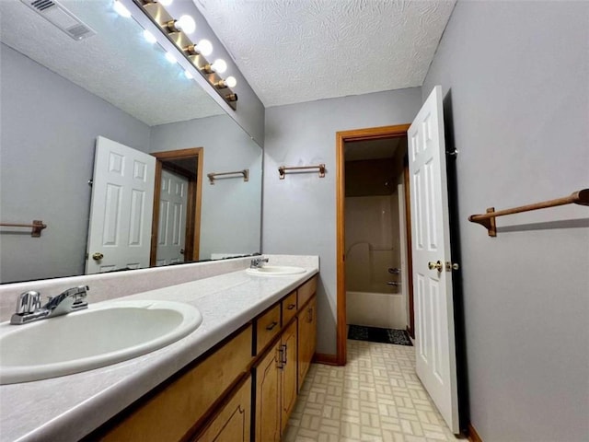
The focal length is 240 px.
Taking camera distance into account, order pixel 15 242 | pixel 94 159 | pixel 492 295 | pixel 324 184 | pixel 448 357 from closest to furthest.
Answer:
pixel 15 242
pixel 94 159
pixel 492 295
pixel 448 357
pixel 324 184

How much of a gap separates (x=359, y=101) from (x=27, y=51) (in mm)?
2097

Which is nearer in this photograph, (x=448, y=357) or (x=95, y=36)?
(x=95, y=36)

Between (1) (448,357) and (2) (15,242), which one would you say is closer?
(2) (15,242)

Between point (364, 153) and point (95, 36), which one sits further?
point (364, 153)

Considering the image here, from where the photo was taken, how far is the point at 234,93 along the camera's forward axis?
179 cm

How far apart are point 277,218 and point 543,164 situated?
1.79 meters

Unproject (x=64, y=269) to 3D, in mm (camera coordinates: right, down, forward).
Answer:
(-761, 160, 805)

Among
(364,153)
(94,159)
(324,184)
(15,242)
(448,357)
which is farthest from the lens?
(364,153)

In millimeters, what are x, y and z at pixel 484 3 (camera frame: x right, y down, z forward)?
(851, -975, 1089)

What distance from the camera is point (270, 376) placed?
100 centimetres

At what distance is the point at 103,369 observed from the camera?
42 cm

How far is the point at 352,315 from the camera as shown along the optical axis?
2980 mm

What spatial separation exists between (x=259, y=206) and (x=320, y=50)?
132cm

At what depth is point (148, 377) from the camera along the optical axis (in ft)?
1.40

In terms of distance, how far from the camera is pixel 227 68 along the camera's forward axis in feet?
5.81

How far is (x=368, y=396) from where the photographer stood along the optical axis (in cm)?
159

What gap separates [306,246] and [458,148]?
1313 mm

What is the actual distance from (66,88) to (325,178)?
173 centimetres

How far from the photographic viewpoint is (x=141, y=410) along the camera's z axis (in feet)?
1.40

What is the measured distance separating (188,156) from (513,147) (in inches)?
61.3

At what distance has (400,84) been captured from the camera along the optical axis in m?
2.05

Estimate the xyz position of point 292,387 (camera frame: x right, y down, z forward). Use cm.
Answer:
(-1, 88, 129)
